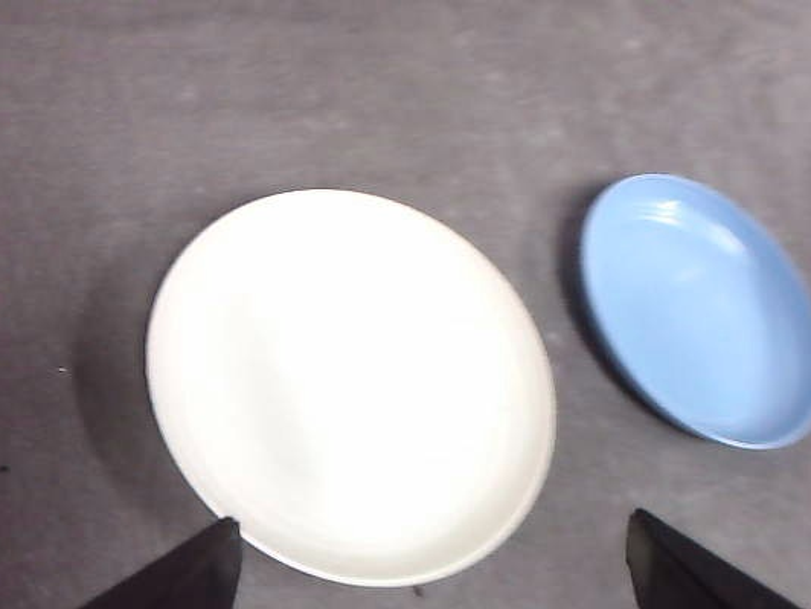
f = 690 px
Q1. In order to align with the white plate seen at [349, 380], should the arm translate left or right?
A1. left

Q2. Estimate the distance between the camera and the white plate. Report lengths in inches. Leave out the unit.
A2. 13.7

